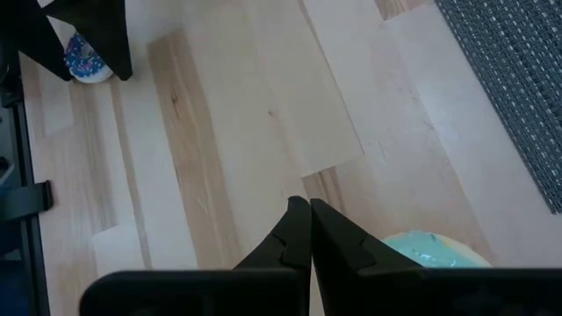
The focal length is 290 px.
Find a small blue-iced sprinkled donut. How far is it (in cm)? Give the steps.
Location: (89, 68)
Opposite edges: (67, 44), (100, 81)
Size in the image = sqrt((100 - 67)**2 + (81 - 44)**2) = 50 px
Actual size ~ 4.2 cm
Depth = focal length * actual size / size in the image = 290 * 4.2 / 50 = 24.4 cm
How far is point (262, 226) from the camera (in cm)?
19.0
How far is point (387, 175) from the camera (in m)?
0.174
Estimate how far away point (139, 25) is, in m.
0.245
